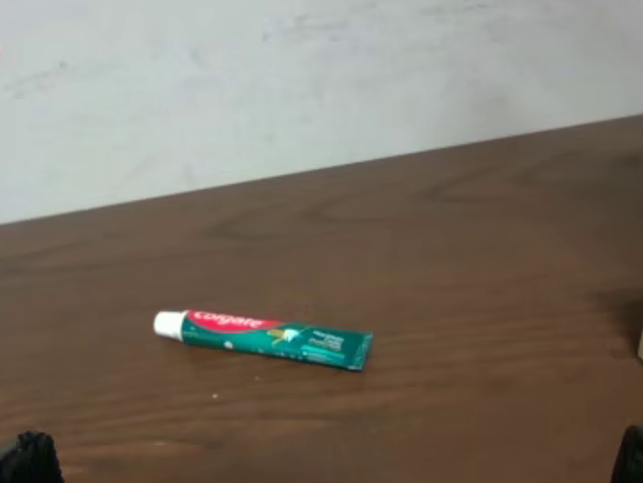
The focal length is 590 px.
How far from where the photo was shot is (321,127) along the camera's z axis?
0.61 metres

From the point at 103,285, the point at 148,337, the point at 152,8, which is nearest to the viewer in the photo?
the point at 148,337

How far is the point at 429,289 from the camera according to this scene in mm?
422

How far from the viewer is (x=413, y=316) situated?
39.8cm

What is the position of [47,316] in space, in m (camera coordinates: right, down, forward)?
(-0.214, 0.058, 0.454)

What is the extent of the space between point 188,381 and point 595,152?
44.9cm

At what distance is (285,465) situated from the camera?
30.4 cm

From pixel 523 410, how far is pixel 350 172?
349mm

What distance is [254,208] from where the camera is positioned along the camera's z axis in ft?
1.86

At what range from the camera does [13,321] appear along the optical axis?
17.83 inches

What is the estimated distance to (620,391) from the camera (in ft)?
1.04

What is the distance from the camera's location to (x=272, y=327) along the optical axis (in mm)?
377

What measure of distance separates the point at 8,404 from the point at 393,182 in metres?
0.38

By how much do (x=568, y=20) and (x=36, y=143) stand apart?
21.37 inches

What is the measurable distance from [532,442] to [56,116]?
1.666 feet

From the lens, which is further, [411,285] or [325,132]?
[325,132]

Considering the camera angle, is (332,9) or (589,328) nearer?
(589,328)

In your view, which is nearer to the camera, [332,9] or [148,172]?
[332,9]

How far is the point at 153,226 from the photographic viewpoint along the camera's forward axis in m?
0.56

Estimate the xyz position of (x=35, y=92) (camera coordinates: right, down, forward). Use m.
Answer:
(-0.272, -0.141, 0.556)

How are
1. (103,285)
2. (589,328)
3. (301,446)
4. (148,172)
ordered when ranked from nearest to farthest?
(301,446), (589,328), (103,285), (148,172)

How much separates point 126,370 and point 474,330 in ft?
0.76

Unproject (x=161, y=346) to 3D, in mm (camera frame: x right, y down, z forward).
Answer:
(-111, 73, 403)
